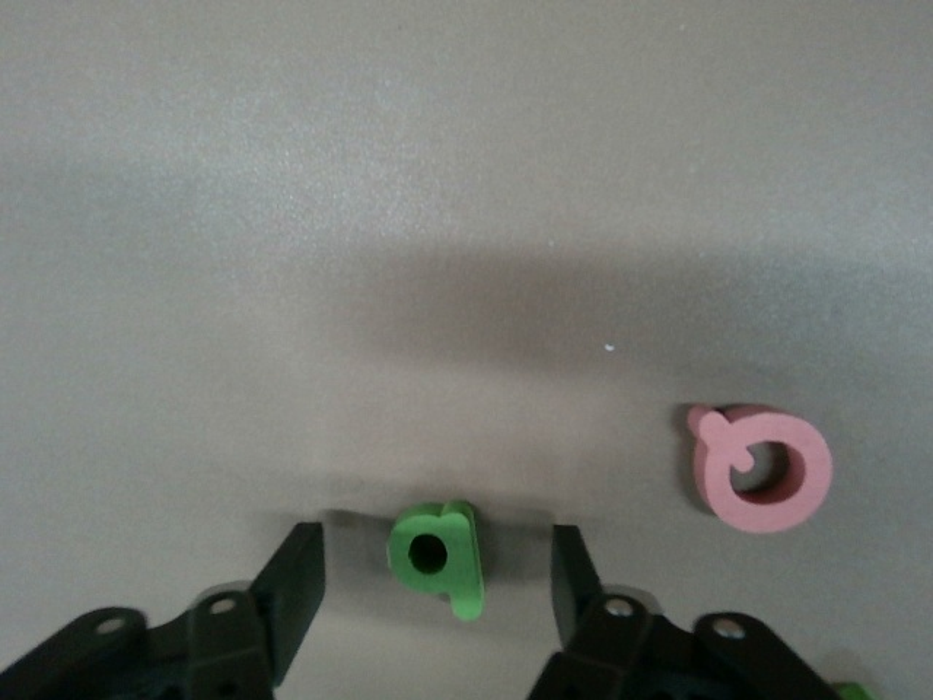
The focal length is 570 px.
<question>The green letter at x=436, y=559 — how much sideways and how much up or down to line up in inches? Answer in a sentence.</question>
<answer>For a straight-on approach to the green letter at x=436, y=559, shift the end effector 0.0 in right and 0.2 in up.</answer>
